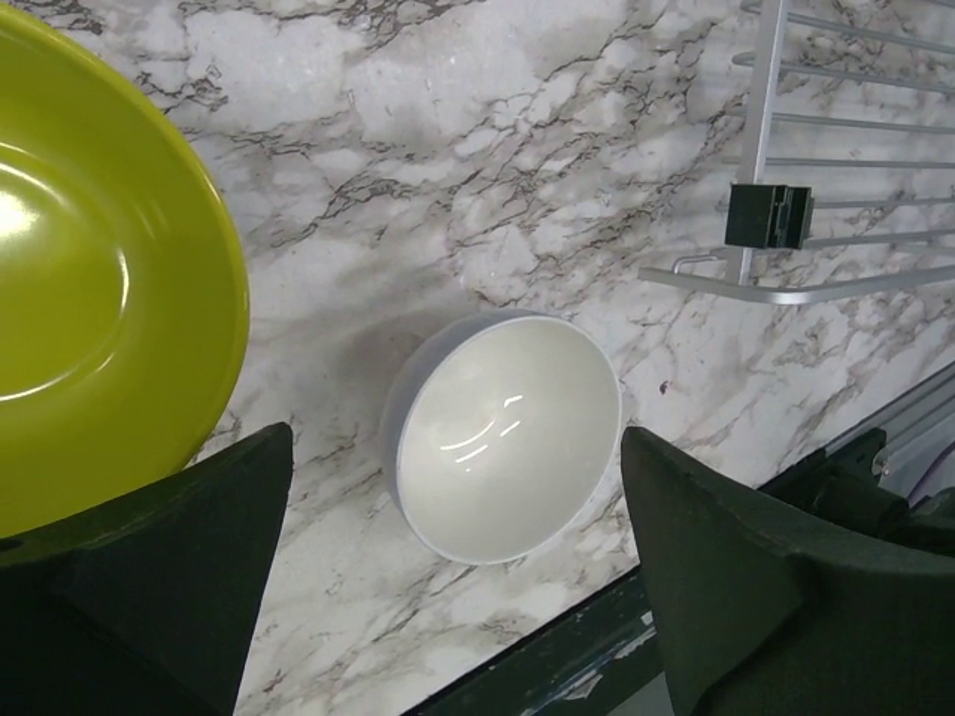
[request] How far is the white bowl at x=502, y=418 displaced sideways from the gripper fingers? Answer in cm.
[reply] 1.8 to the right
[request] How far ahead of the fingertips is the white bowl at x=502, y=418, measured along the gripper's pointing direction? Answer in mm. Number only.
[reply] 108
